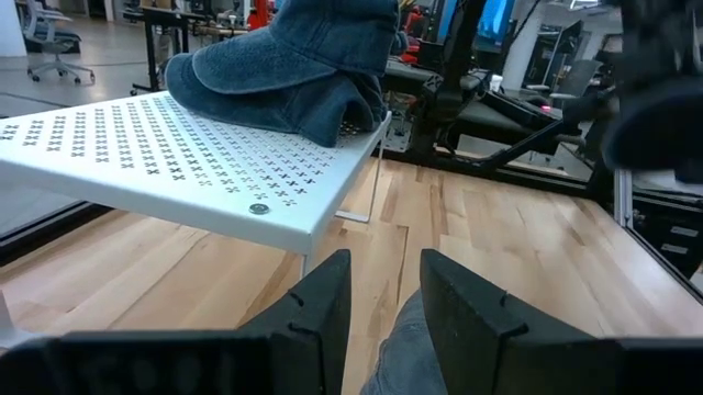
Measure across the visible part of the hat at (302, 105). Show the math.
Actual size ≈ 18.5 cm
Edges: (168, 89), (376, 114)
Size in the image = sqrt((376 - 168)^2 + (114 - 89)^2) = 209 px
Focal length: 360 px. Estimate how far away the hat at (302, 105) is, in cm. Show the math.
Depth = focal length * actual size / size in the image = 360 * 18.5 / 209 = 31.9 cm
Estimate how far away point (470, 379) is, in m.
0.072
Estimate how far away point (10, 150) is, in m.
0.185
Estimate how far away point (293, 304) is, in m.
0.069
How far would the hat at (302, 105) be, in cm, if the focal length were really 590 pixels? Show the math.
Depth = focal length * actual size / size in the image = 590 * 18.5 / 209 = 52.2 cm
